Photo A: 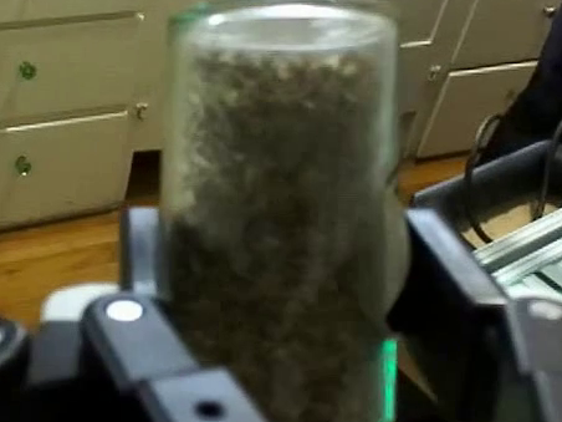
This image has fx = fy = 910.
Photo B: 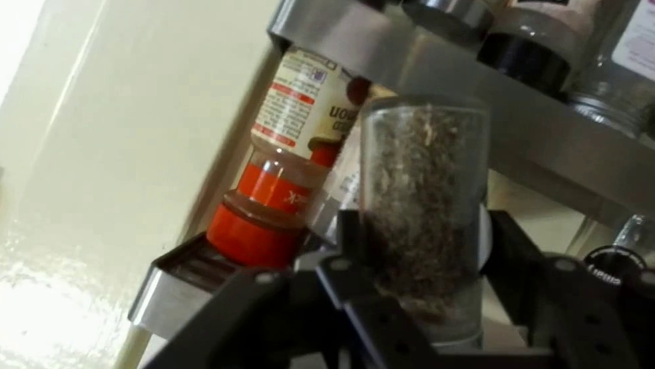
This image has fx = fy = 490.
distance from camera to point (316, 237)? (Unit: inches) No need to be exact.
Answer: around 8 inches
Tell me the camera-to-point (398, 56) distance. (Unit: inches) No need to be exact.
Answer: around 7 inches
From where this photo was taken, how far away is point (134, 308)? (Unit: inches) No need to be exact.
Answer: around 8 inches
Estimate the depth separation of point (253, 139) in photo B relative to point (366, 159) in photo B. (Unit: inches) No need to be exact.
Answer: around 3 inches
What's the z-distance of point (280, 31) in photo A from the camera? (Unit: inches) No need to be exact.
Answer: around 6 inches
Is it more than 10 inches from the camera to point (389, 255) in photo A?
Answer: no
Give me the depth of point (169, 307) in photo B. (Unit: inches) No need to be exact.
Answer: around 8 inches
